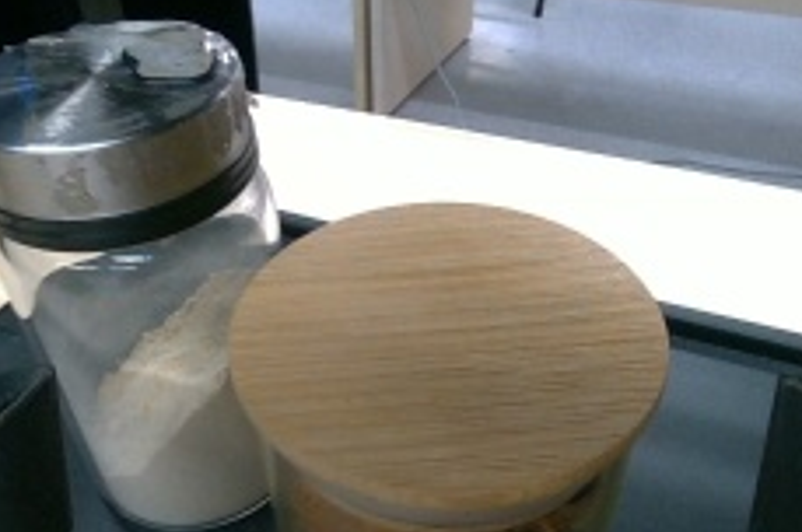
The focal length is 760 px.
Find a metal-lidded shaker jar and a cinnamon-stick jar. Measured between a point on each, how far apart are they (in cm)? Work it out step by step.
Metal-lidded shaker jar: at (103, 124), depth ≈ 12.4 cm
Cinnamon-stick jar: at (446, 337), depth ≈ 11.6 cm
Difference across the image ≈ 6.5 cm
Depth difference = 12.4 - 11.6 = 0.8 cm
Straight-line distance = √(difference across the image² + depth difference²) = √(6.5² + 0.8²) = 6.5 cm
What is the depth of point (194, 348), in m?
0.14
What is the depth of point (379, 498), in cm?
10.0
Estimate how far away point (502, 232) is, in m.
0.13
